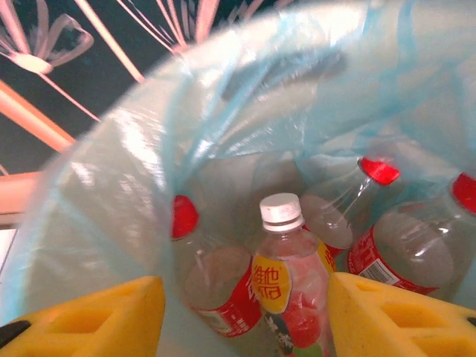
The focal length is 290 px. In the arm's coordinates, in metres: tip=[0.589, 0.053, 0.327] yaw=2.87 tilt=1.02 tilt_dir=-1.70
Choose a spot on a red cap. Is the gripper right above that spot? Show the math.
Red cap: pixel (186, 215)
Where the gripper would land: (288, 328)
Offset right in the picture ≈ -0.060 m
Offset up in the picture ≈ 0.069 m
Picture right, in the arm's axes = (cos(yaw), sin(yaw)) = (cos(2.87), sin(2.87)) = (-0.963, 0.268)
Picture up, in the arm's axes = (-sin(yaw), cos(yaw)) = (-0.268, -0.963)
Move = offset right × picture right + offset up × picture up = -0.060 × (-0.963, 0.268) + 0.069 × (-0.268, -0.963) = (0.039, -0.083) m
Goal = tip + move = (0.589, 0.053) + (0.039, -0.083) = (0.628, -0.030) m
Length of the move = √(0.039² + (-0.083)²) = 0.092 m
Lined up (within 0.02 m)? 0.092 ≥ 0.02, so no
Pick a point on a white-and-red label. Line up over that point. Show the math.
White-and-red label: pixel (366, 263)
Where the gripper would land: (288, 328)
Offset right in the picture ≈ 0.065 m
Offset up in the picture ≈ 0.046 m
Picture right, in the arm's axes = (cos(yaw), sin(yaw)) = (cos(2.87), sin(2.87)) = (-0.963, 0.268)
Picture up, in the arm's axes = (-sin(yaw), cos(yaw)) = (-0.268, -0.963)
Move = offset right × picture right + offset up × picture up = 0.065 × (-0.963, 0.268) + 0.046 × (-0.268, -0.963) = (-0.075, -0.027) m
Goal = tip + move = (0.589, 0.053) + (-0.075, -0.027) = (0.514, 0.026) m
Length of the move = √((-0.075)² + (-0.027)²) = 0.080 m
Already lined up (within 0.02 m)? 0.080 ≥ 0.02, so no
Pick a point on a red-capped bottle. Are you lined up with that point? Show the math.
Red-capped bottle: pixel (419, 248)
Where the gripper would land: (288, 328)
Offset right in the picture ≈ 0.100 m
Offset up in the picture ≈ 0.049 m
Picture right, in the arm's axes = (cos(yaw), sin(yaw)) = (cos(2.87), sin(2.87)) = (-0.963, 0.268)
Picture up, in the arm's axes = (-sin(yaw), cos(yaw)) = (-0.268, -0.963)
Move = offset right × picture right + offset up × picture up = 0.100 × (-0.963, 0.268) + 0.049 × (-0.268, -0.963) = (-0.109, -0.020) m
Goal = tip + move = (0.589, 0.053) + (-0.109, -0.020) = (0.480, 0.033) m
Length of the move = √((-0.109)² + (-0.020)²) = 0.111 m
Lined up (within 0.02 m)? 0.111 ≥ 0.02, so no
